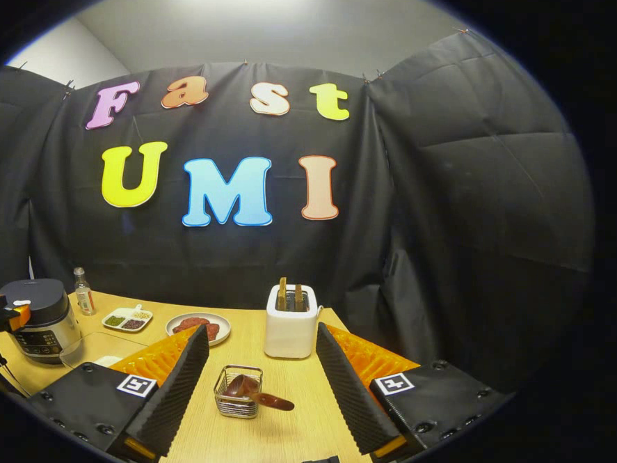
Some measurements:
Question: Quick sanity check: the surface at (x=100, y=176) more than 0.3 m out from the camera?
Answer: Yes.

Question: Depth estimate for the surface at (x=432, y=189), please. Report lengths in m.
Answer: It's about 0.739 m away.

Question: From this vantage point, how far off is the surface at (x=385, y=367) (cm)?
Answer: It's about 8.5 cm away.

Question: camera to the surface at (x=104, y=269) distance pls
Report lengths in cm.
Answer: The depth is 66.5 cm.

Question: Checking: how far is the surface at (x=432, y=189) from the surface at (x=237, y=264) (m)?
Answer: 0.841 m or so.

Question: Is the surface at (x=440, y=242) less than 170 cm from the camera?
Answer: Yes.

